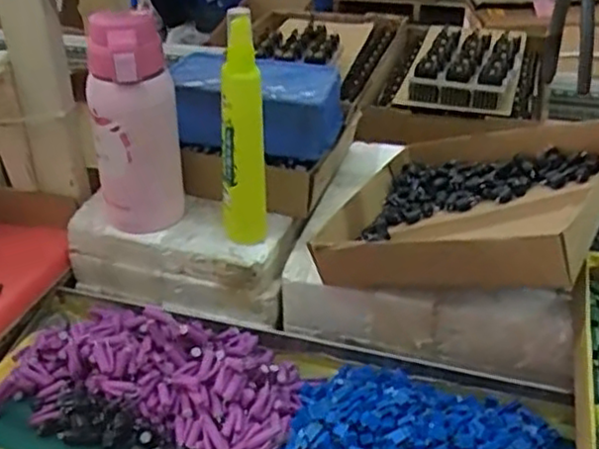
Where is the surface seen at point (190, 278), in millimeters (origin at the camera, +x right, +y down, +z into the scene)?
(-105, 52, 674)

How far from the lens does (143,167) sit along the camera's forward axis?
646mm

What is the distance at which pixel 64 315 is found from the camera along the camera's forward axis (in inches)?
25.92

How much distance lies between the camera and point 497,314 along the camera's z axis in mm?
604

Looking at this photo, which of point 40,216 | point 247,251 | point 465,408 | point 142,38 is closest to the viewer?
point 465,408

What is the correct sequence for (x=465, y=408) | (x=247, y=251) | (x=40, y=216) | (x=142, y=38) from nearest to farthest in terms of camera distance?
(x=465, y=408) < (x=142, y=38) < (x=247, y=251) < (x=40, y=216)

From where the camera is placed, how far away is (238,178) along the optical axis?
63.4 centimetres

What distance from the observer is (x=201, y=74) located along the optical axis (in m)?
0.760

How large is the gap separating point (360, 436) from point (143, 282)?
288 mm

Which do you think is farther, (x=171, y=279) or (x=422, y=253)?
(x=171, y=279)

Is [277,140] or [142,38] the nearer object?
[142,38]

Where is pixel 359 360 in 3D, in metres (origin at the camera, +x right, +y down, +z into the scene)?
(0.052, 0.118, 0.606)

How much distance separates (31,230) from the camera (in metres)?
0.739

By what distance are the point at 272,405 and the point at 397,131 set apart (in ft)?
1.540

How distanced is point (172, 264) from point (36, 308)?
0.448 feet

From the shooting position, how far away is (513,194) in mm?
661

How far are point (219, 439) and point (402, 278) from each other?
20.2 centimetres

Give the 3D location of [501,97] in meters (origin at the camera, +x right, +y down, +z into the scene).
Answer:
(0.264, -0.166, 0.925)

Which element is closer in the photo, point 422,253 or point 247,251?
point 422,253

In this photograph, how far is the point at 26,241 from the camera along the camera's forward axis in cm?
72.4

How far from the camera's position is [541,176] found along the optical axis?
0.660 m

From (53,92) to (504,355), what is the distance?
0.499 meters

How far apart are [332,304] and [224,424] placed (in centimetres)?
15.6
